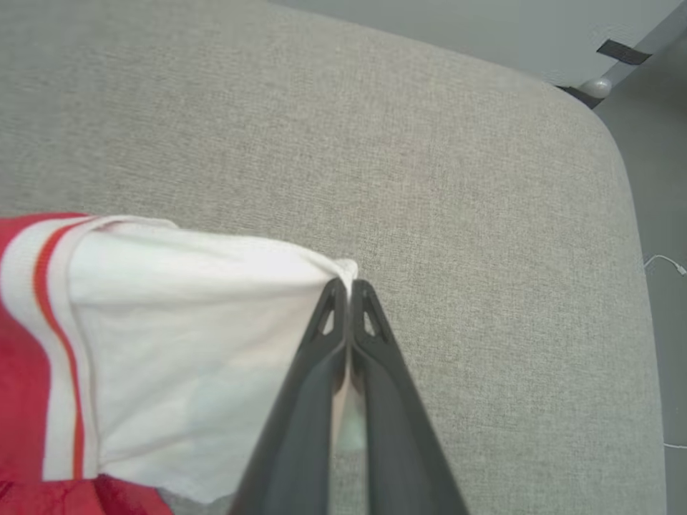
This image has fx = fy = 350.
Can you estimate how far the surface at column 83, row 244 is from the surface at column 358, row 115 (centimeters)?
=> 17.8
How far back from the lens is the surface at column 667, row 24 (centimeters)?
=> 39.5
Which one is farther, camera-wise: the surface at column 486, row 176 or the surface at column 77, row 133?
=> surface at column 486, row 176
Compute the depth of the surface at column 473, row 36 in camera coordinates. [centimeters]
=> 45.4
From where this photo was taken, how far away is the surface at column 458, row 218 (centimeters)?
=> 22.3
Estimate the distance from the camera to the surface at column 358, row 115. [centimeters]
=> 23.2
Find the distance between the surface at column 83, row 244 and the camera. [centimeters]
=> 11.2
